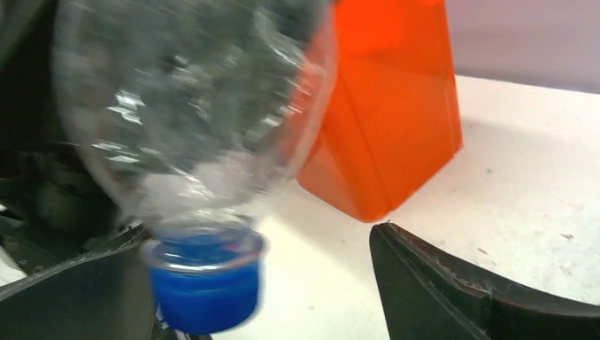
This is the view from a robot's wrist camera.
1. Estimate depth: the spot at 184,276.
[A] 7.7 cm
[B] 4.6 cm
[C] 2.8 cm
A
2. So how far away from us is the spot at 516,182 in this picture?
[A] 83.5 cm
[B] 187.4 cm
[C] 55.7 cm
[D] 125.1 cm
C
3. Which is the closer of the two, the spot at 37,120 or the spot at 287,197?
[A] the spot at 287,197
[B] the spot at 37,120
B
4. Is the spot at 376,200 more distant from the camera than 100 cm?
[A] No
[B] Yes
A
